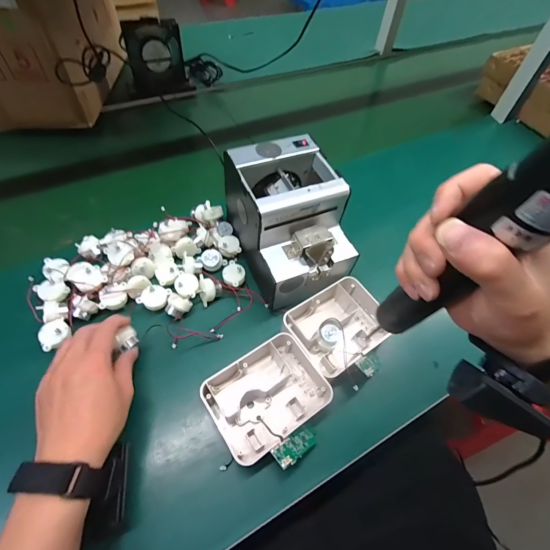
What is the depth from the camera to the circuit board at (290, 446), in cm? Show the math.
Opposite edges: (276, 462), (313, 432)
True size across the view ~ 5.0 cm
Size in pixels = sqrt((313 - 276)**2 + (462 - 432)**2) = 48 px
Focal length ~ 320 px
Distance from the camera = focal length * true size / size in pixels = 320 * 5.0 / 48 = 33.3 cm
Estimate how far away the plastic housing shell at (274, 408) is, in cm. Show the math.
Opposite edges: (218, 430), (312, 364)
True size across the view ~ 13.6 cm
Size in pixels = sqrt((312 - 218)**2 + (430 - 364)**2) = 115 px
Distance from the camera = focal length * true size / size in pixels = 320 * 13.6 / 115 = 37.8 cm
